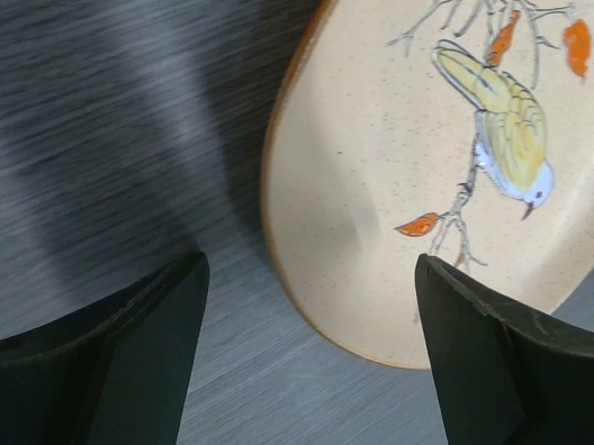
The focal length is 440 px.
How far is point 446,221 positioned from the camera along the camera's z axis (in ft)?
0.61

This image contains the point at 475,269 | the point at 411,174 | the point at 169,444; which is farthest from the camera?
the point at 475,269

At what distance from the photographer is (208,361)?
0.18m

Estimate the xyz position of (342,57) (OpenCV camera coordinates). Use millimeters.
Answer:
(13, -47, 125)

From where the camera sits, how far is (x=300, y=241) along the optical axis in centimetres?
14.4

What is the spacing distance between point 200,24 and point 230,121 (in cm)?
3.0

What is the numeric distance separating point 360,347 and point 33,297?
0.362 ft

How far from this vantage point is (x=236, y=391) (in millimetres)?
188

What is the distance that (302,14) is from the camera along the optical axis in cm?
13.6

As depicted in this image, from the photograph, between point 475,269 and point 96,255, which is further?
point 475,269

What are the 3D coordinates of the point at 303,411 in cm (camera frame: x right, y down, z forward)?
(0.3, 8.9, 21.1)

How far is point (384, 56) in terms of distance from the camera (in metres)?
0.14

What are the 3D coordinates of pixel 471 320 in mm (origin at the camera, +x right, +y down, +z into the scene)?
(38, 22, 95)

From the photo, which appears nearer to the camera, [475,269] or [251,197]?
[251,197]

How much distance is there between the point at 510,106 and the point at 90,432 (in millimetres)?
177

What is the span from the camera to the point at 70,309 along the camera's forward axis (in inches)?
5.69

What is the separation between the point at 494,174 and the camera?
186 mm

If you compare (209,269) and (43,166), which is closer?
(43,166)

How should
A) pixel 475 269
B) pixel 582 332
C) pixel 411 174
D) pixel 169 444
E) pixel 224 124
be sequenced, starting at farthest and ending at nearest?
pixel 475 269 > pixel 411 174 > pixel 224 124 > pixel 169 444 > pixel 582 332

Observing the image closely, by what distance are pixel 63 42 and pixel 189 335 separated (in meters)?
0.09

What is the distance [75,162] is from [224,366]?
0.319ft

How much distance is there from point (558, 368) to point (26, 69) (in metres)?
0.13

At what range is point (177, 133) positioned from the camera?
13.6 cm
